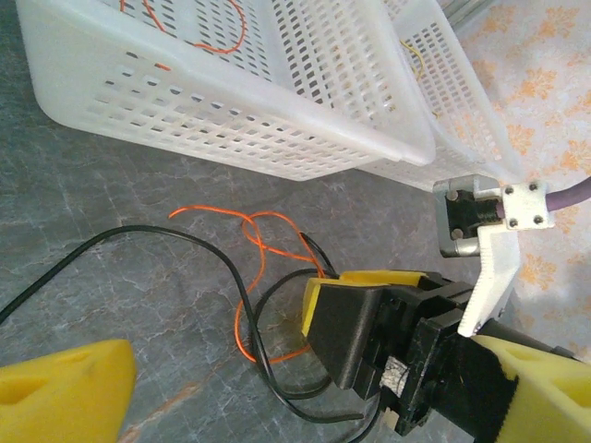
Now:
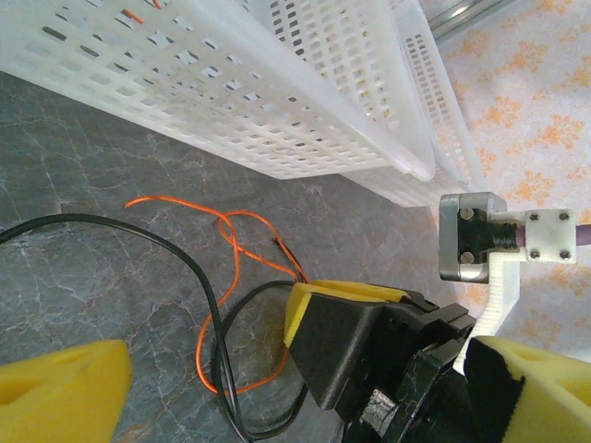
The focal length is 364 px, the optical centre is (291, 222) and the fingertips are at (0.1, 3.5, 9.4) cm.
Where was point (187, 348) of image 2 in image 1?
[227, 326]
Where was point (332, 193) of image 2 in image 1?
[356, 188]
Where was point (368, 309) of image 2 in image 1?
[369, 292]
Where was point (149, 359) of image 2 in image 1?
[197, 334]
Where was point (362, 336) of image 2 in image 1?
[368, 317]
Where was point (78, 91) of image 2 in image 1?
[124, 134]
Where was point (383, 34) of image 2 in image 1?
[379, 38]
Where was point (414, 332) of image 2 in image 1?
[413, 307]
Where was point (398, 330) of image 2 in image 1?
[399, 308]
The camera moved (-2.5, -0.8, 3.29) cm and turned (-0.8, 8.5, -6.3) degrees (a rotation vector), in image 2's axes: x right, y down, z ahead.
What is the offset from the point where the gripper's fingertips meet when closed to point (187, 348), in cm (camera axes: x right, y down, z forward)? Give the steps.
Match in image 1: (227, 326)
Lens distortion: small
Without the rotation = (227, 326) rotated by (0.8, -8.5, 6.3) degrees = (158, 314)
Parallax in y = 314 - 348 = -34 px
Pixels from centre = 314 - 222 = 92 px
Depth = (focal length * move down - pixels from centre * move ahead) / parallax = (364 * (-0.8) - 92 * 3.29) / (-34) = (-291.2 - 302.68) / (-34) = -593.88 / (-34) = 17.5 cm
Right of the camera = (x - centre x) * depth / focal length = (187 - 291) * 17.5 / 364 = -5.0 cm
Down from the camera = (y - centre y) * depth / focal length = (348 - 222) * 17.5 / 364 = 6.1 cm
From the fingertips = (right, down, depth) - fingertips = (-5.0, 6.1, 17.5) - (0.1, 3.5, 9.4) = (-5.1, 2.6, 8.1) cm
Between the fingers? no
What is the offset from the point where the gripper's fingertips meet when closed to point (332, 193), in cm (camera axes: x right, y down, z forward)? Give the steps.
Match in image 1: (356, 188)
Lens distortion: small
Without the rotation = (356, 188) rotated by (0.8, -8.5, 6.3) degrees = (305, 188)
Parallax in x = 305 - 332 = -27 px
Pixels from centre = 305 - 291 = 14 px
Depth = (focal length * move right - pixels from centre * move ahead) / parallax = (364 * (-2.5) - 14 * 3.29) / (-27) = (-910 - 46.06) / (-27) = -956.06 / (-27) = 35.4 cm
Right of the camera = (x - centre x) * depth / focal length = (332 - 291) * 35.4 / 364 = 4.0 cm
Down from the camera = (y - centre y) * depth / focal length = (193 - 222) * 35.4 / 364 = -2.8 cm
From the fingertips = (right, down, depth) - fingertips = (4.0, -2.8, 35.4) - (0.1, 3.5, 9.4) = (3.9, -6.3, 26.0) cm
Between the fingers? no
